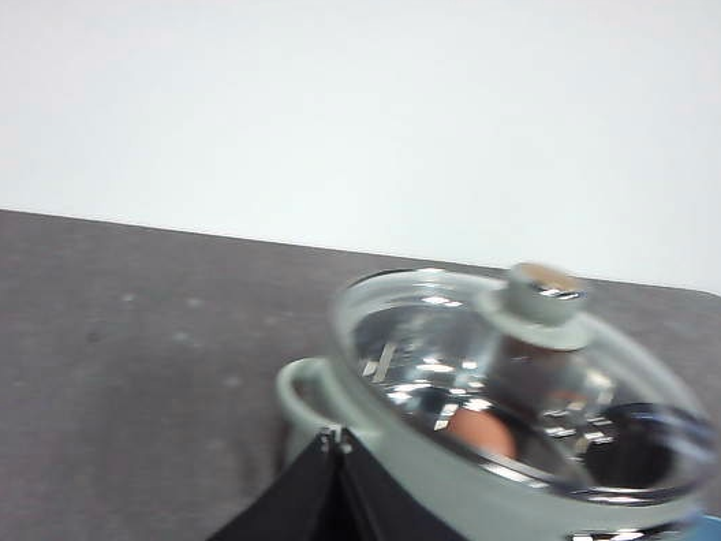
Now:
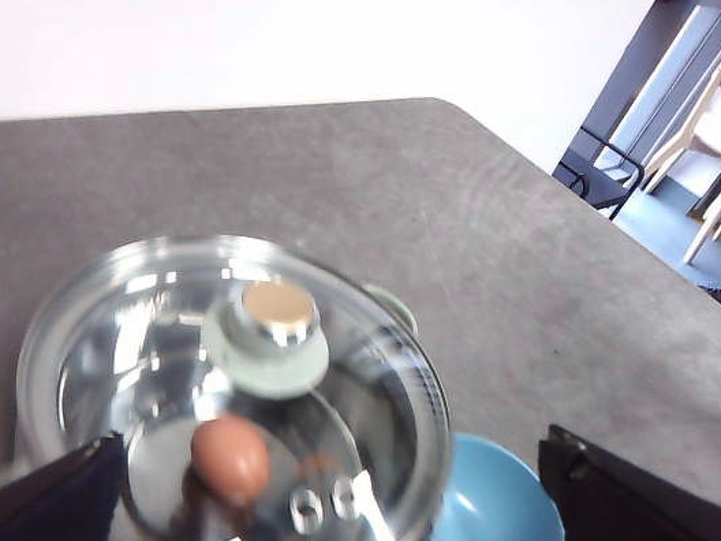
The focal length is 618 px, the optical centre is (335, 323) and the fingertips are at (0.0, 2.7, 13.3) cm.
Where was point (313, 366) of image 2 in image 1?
[575, 336]
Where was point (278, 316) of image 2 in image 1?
[550, 280]
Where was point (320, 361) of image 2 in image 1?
[581, 335]
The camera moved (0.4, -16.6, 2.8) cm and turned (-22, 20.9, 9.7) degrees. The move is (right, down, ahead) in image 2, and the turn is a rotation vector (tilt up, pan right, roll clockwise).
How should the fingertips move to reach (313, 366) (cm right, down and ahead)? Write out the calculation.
In image 1: (575, 336)
Lens distortion: small
Without the rotation = (575, 336) rotated by (22, -20.9, -9.7) degrees = (324, 72)
Shift in y = 72 − 366 = -294 px
Pixels from centre = 72 − 323 = -251 px
Depth = (focal length × move down − pixels from centre × move ahead) ÷ shift = (618 × (-16.6) − (-251) × 2.8) ÷ (-294) = (-10258.8 − (-702.8)) ÷ (-294) = -9556 ÷ (-294) = 32.5 cm
Right of the camera = (x − centre x) × depth ÷ focal length = (313 − 335) × 32.5 ÷ 618 = -1.2 cm
Down from the camera = (y − centre y) × depth ÷ focal length = (366 − 323) × 32.5 ÷ 618 = 2.3 cm
Offset = (right, down, depth) − fingertips = (-1.2, 2.3, 32.5) − (0.0, 2.7, 13.3) = (-1.2, -0.4, 19.2) cm
Between the fingers? no
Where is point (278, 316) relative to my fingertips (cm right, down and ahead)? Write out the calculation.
In image 1: (550, 280)
Lens distortion: small
Without the rotation = (550, 280) rotated by (22, -20.9, -9.7) degrees = (293, 11)
Shift in y = 11 − 316 = -305 px
Pixels from centre = 11 − 323 = -312 px
Depth = (focal length × move down − pixels from centre × move ahead) ÷ shift = (618 × (-16.6) − (-312) × 2.8) ÷ (-305) = (-10258.8 − (-873.6)) ÷ (-305) = -9385.2 ÷ (-305) = 30.8 cm
Right of the camera = (x − centre x) × depth ÷ focal length = (278 − 335) × 30.8 ÷ 618 = -2.8 cm
Down from the camera = (y − centre y) × depth ÷ focal length = (316 − 323) × 30.8 ÷ 618 = -0.3 cm
Offset = (right, down, depth) − fingertips = (-2.8, -0.3, 30.8) − (0.0, 2.7, 13.3) = (-2.8, -3.0, 17.5) cm
Between the fingers? no
